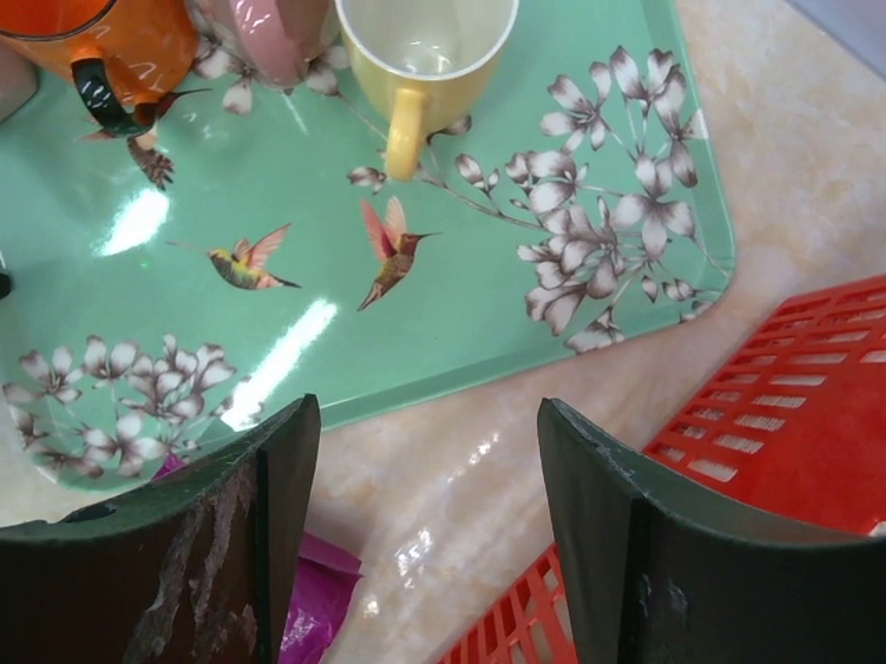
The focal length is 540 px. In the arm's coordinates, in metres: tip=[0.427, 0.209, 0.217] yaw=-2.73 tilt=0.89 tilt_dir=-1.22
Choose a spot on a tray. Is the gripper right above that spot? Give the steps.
Tray: pixel (576, 242)
Where the gripper would land: (407, 374)
Error right in the picture ≈ 0.107 m
Error up in the picture ≈ 0.084 m
Picture right, in the arm's axes = (cos(yaw), sin(yaw)) = (cos(-2.73), sin(-2.73)) = (-0.916, -0.400)
Picture up, in the arm's axes = (-sin(yaw), cos(yaw)) = (0.400, -0.916)
Move = error right · picture right + error up · picture up = 0.107 · (-0.916, -0.400) + 0.084 · (0.400, -0.916) = (-0.064, -0.120) m
Goal = tip + move = (0.427, 0.209) + (-0.064, -0.120) = (0.363, 0.089) m
Length of the move = √((-0.064)² + (-0.120)²) = 0.136 m
Lined up (within 0.02 m)? 0.136 ≥ 0.02, so no
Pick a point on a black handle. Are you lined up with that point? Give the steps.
Black handle: pixel (90, 76)
Where the gripper would land: (407, 374)
Error right in the picture ≈ -0.150 m
Error up in the picture ≈ 0.141 m
Picture right, in the arm's axes = (cos(yaw), sin(yaw)) = (cos(-2.73), sin(-2.73)) = (-0.916, -0.400)
Picture up, in the arm's axes = (-sin(yaw), cos(yaw)) = (0.400, -0.916)
Move = error right · picture right + error up · picture up = -0.150 · (-0.916, -0.400) + 0.141 · (0.400, -0.916) = (0.194, -0.069) m
Goal = tip + move = (0.427, 0.209) + (0.194, -0.069) = (0.621, 0.140) m
Length of the move = √(0.194² + (-0.069)²) = 0.206 m
Lined up (within 0.02 m)? 0.206 ≥ 0.02, so no
